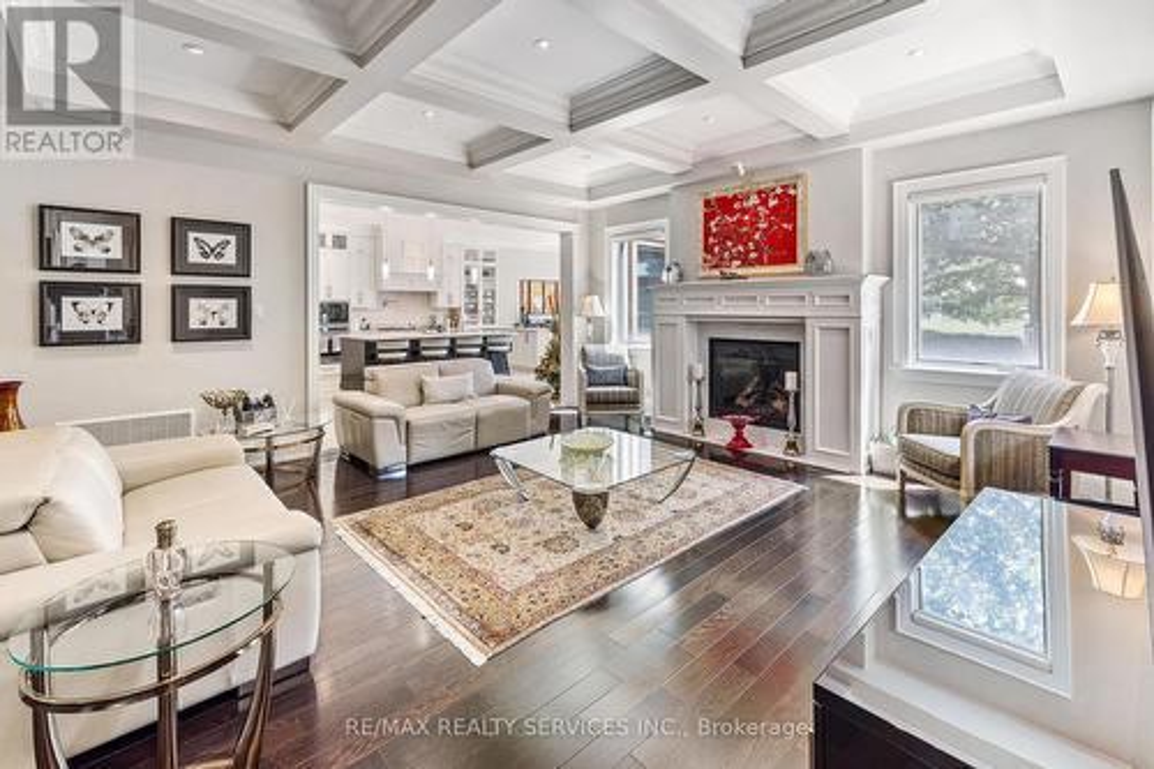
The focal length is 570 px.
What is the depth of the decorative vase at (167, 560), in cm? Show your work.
Endpoints: (165, 519), (165, 600)
True size ≈ 20.8 cm
Size in the image = 600 − 519 = 81 px
Depth = focal length × true size / size in the image = 570 × 20.8 / 81 = 146.4 cm
